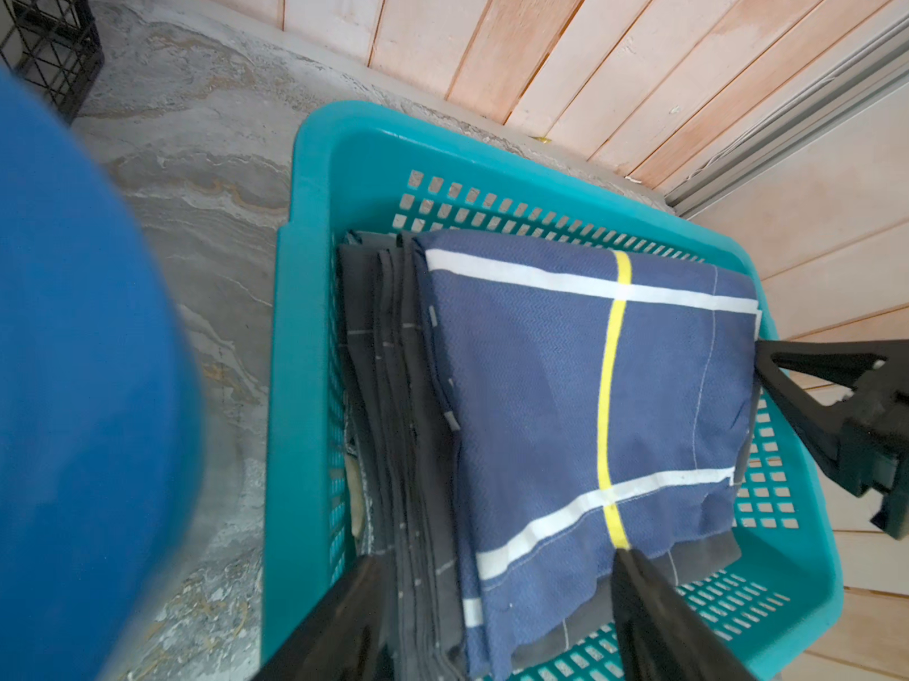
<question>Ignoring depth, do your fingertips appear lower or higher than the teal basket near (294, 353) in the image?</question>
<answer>lower</answer>
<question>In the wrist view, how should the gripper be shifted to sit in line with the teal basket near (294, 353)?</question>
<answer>6.7 centimeters to the left, 3.0 centimeters up</answer>
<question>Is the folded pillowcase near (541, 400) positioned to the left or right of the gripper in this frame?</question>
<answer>right</answer>
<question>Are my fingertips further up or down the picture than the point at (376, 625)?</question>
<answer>up</answer>
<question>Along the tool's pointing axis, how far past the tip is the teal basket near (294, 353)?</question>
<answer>4.7 centimeters</answer>
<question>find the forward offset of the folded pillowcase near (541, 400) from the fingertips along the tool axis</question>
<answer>8.4 centimeters</answer>
